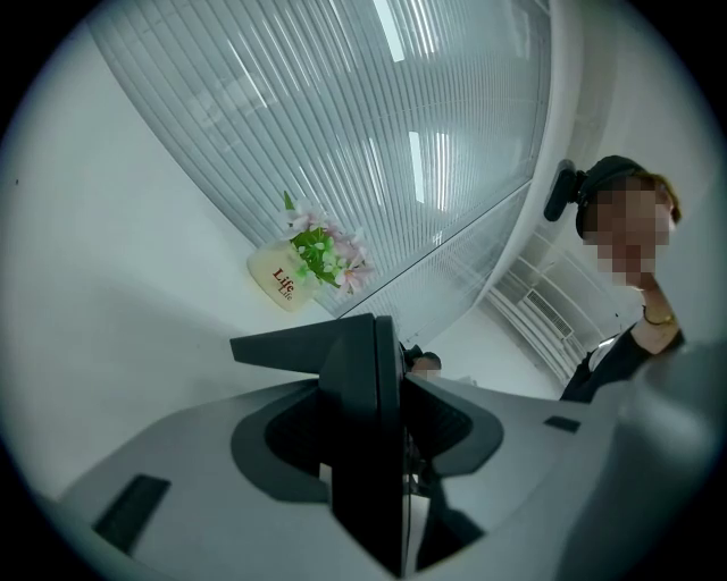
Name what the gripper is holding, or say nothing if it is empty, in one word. Nothing
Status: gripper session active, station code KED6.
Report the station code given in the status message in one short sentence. The station code is KED6.
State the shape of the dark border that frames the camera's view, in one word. Round
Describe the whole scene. A wide fisheye view shows a dark gripper in front of a white wall and a ribbed, translucent panel that reflects ceiling lights. A pale pot with pink and white flowers stands near the panel. On the right is a person with a blurred face, wearing dark headgear and a bracelet.
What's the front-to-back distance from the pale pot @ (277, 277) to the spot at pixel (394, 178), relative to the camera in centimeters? 17.1 cm
